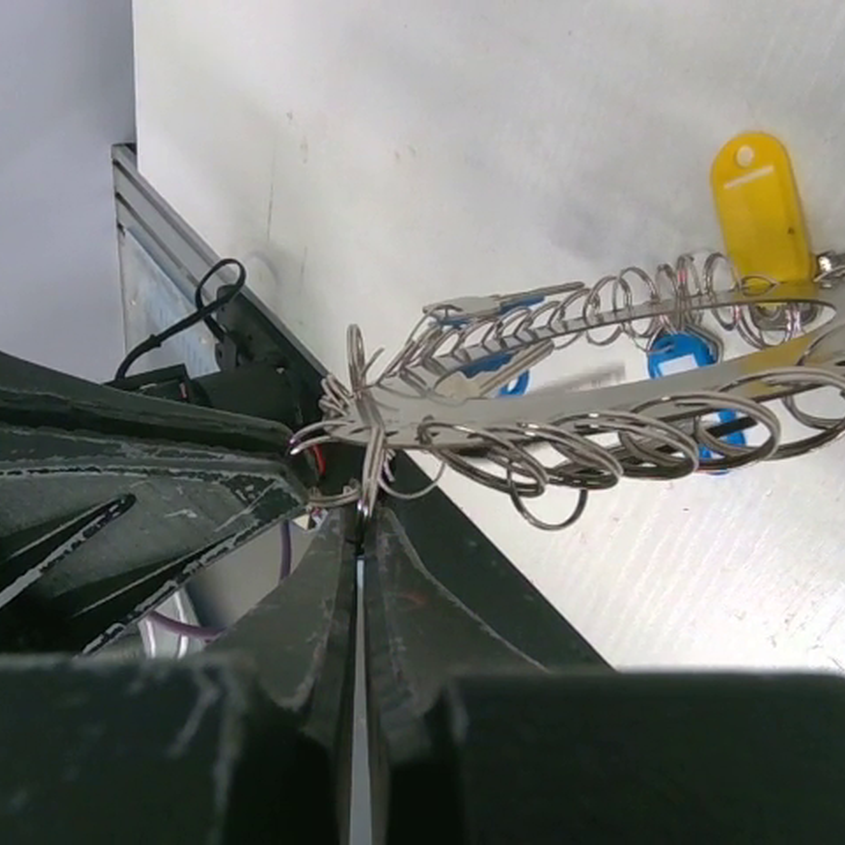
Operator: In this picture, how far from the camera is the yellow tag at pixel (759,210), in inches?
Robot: 8.4
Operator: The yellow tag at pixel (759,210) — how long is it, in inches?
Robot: 1.7
